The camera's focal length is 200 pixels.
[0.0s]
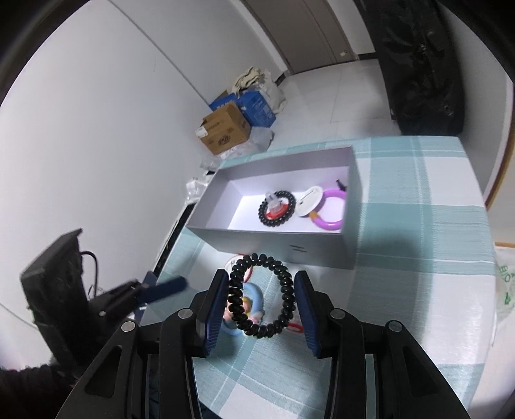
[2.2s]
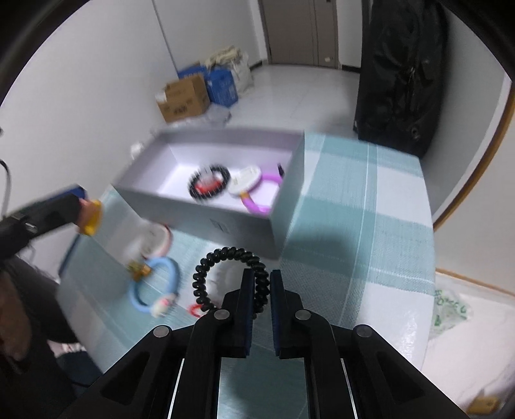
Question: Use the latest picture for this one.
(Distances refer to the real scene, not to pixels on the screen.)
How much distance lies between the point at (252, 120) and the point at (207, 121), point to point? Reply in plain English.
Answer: Just about 28.0 cm.

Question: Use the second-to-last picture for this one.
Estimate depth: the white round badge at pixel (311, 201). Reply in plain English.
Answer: It's roughly 21.5 cm from the lens.

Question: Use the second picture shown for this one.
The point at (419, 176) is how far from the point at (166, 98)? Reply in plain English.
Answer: Estimated: 117.7 cm.

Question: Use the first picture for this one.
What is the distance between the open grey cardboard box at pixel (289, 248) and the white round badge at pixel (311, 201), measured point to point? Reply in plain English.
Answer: Roughly 7.2 cm in a straight line.

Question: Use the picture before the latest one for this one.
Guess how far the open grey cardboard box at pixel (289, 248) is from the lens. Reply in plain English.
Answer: About 16.7 cm from the camera.

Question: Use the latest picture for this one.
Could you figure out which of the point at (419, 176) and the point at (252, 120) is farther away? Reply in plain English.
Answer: That's the point at (252, 120).

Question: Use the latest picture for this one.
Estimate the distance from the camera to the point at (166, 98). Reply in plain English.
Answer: 85.3 cm.

